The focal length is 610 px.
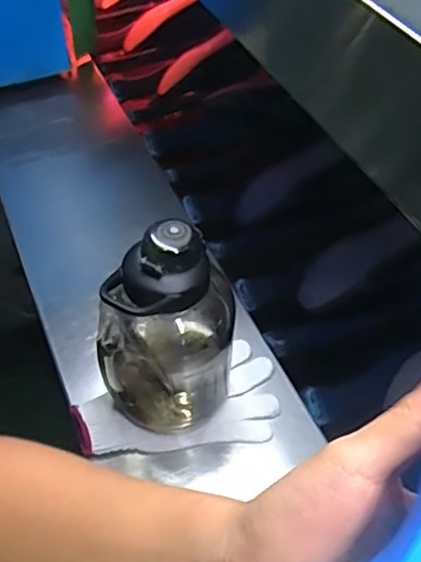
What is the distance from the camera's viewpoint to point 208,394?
2.008 feet

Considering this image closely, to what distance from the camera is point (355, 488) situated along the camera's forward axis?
0.679ft

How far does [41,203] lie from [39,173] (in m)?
0.057

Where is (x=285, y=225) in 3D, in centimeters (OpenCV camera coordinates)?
(10.3, -7.5, 87.7)

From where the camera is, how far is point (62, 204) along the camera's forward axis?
859mm

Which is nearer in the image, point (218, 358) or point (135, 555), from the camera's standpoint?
point (135, 555)

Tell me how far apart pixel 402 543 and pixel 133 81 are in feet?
3.455

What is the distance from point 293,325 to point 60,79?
23.05 inches

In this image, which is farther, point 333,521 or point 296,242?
point 296,242

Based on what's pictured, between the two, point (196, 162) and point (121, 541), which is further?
point (196, 162)

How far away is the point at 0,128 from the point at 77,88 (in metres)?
0.182

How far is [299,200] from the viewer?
0.894 metres

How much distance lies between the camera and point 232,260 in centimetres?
86.5

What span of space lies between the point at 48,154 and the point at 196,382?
46.7 centimetres

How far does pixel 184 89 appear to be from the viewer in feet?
3.633

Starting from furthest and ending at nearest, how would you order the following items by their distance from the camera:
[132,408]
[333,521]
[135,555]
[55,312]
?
[55,312]
[132,408]
[135,555]
[333,521]

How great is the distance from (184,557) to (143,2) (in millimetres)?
1201

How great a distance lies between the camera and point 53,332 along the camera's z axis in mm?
699

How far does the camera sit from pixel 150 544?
0.806 feet

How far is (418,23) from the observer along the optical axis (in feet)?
1.277

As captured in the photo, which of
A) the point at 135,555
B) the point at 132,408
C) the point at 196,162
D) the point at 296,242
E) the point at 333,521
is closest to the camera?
the point at 333,521

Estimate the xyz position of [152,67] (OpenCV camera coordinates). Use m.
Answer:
(-0.108, -0.383, 1.136)

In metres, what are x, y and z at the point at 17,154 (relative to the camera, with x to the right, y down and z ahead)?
(-0.285, -0.183, 0.895)
